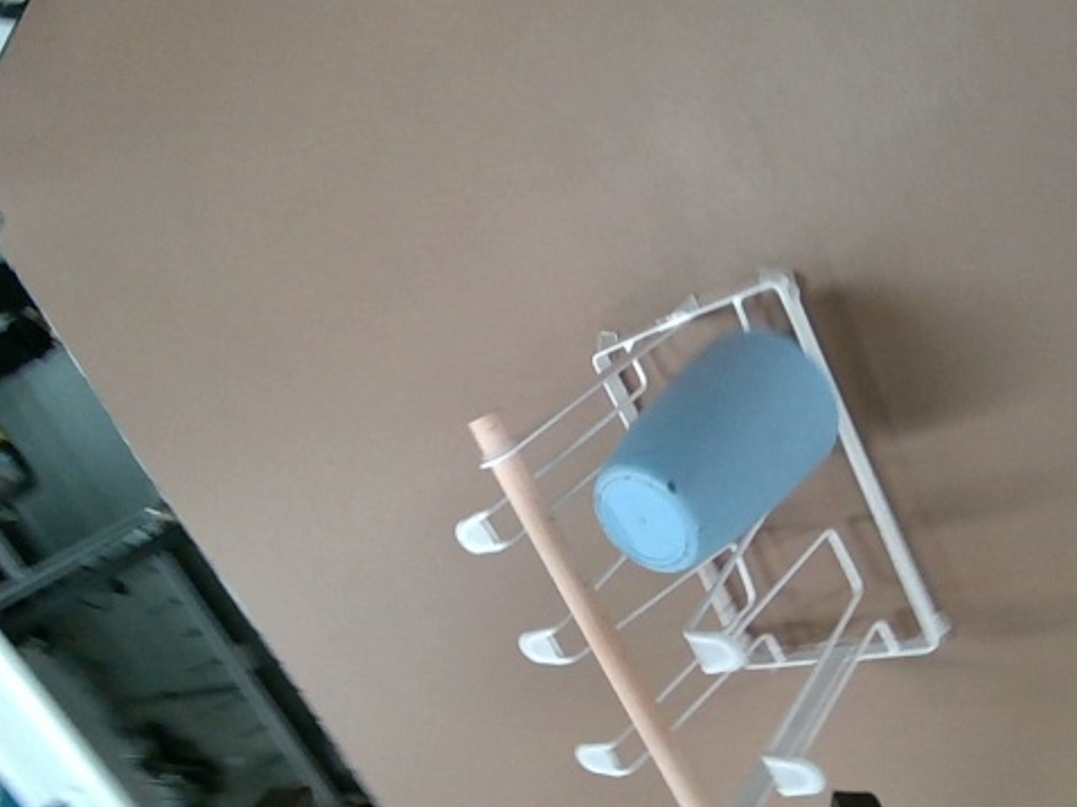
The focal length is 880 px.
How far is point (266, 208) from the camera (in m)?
0.619
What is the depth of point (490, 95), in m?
0.480
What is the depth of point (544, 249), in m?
0.512
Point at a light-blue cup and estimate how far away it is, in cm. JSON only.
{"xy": [742, 424], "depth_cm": 36.2}
